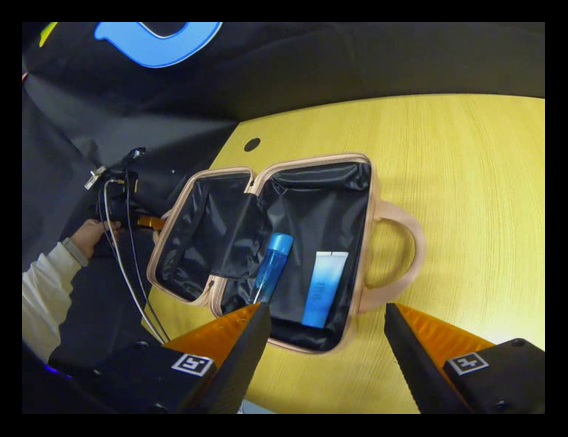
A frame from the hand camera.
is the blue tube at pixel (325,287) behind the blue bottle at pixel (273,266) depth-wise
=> nope
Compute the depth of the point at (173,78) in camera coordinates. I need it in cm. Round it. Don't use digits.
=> forty-two centimetres
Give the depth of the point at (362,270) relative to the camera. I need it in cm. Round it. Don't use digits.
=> twenty-six centimetres
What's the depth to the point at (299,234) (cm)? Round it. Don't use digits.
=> forty centimetres
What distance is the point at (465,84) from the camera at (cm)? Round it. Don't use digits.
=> thirty centimetres
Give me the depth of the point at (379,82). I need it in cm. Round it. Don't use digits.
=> thirty-eight centimetres
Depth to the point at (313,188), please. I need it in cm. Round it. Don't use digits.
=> forty-three centimetres
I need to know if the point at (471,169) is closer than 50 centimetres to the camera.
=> yep
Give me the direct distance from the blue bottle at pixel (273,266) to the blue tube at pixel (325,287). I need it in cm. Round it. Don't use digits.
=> ten centimetres
